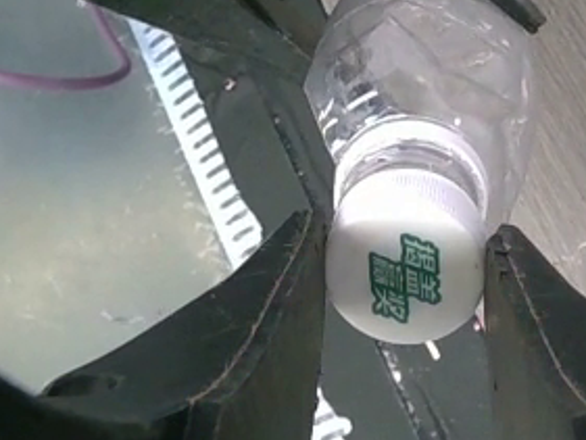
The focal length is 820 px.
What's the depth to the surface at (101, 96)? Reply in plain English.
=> I'd say 23 inches.
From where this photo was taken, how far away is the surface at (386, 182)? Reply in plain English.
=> Maybe 6 inches.
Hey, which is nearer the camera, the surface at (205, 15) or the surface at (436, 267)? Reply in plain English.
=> The surface at (436, 267).
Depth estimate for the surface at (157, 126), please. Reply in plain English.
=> That's 22 inches.
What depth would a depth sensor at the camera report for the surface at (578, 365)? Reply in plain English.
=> Around 3 inches.
